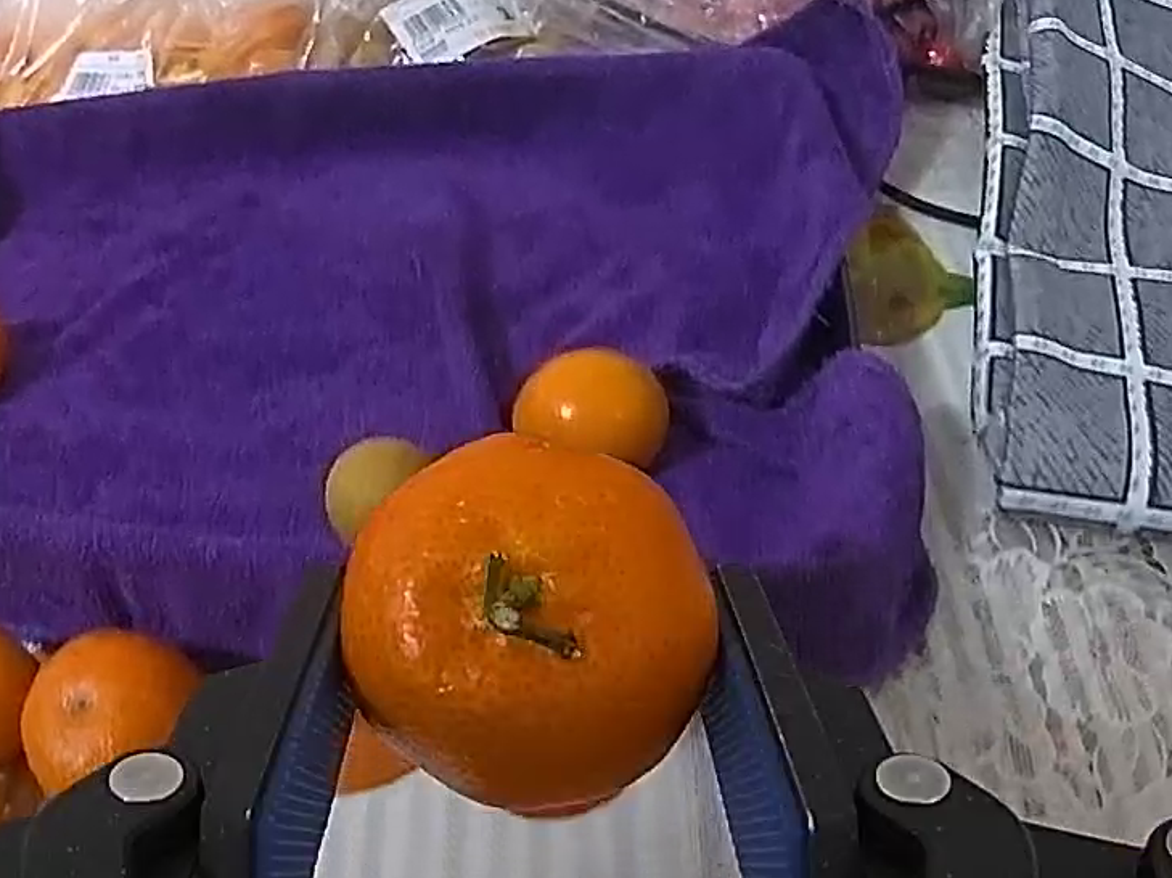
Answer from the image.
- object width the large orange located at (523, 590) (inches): 1.6
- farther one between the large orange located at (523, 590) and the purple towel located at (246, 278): purple towel
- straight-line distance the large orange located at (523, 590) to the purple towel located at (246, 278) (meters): 0.233
